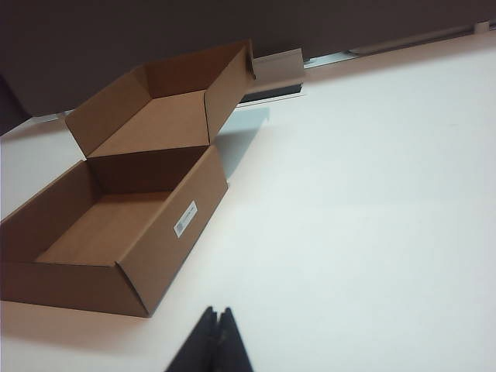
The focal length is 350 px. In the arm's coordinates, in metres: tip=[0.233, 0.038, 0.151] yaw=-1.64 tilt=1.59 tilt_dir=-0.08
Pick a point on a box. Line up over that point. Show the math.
Box: pixel (117, 233)
Going straight down, the gripper lands: below the image
Error right in the image ≈ -0.187 m
Error up in the image ≈ 0.254 m
Image right, in the arm's axes = (cos(yaw), sin(yaw)) = (cos(-1.64), sin(-1.64)) = (-0.069, -0.998)
Image up, in the arm's axes = (-sin(yaw), cos(yaw)) = (0.998, -0.069)
Move = error right * image right + error up * image up = -0.187 * (-0.069, -0.998) + 0.254 * (0.998, -0.069) = (0.266, 0.169) m
Target = tip + move = (0.233, 0.038) + (0.266, 0.169) = (0.499, 0.207) m
Distance to move = sqrt(0.266^2 + 0.169^2) = 0.315 m
Lined up already (within 0.02 m)? 0.315 >= 0.02, so no
